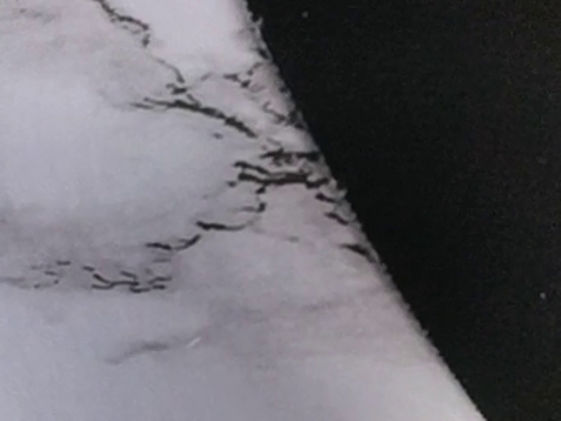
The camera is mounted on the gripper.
From where this photo was taken, how far away is the point at column 212, row 175?

2.7 in.

Quick one: depth of the point at column 89, row 5?

It's about 2.5 in away.

how far away is the point at column 160, row 202 from the point at column 323, row 192

Roughly 0.8 in.

How far does the point at column 223, row 363 lie from the point of view of this shot?

The camera is 2.9 in from the point at column 223, row 363.

